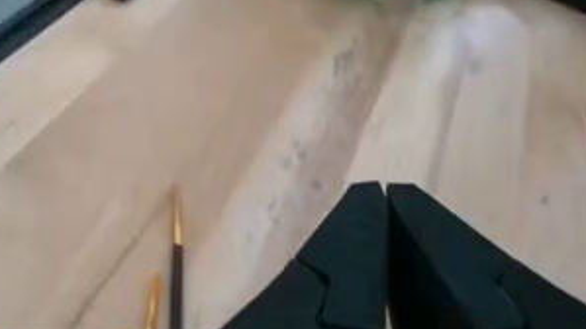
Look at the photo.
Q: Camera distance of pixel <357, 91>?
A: 38.1 cm.
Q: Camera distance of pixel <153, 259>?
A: 27.3 cm.
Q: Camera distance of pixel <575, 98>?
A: 43.3 cm.
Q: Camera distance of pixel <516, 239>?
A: 33.2 cm.
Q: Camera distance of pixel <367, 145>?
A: 35.1 cm.
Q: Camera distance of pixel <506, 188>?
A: 35.6 cm.
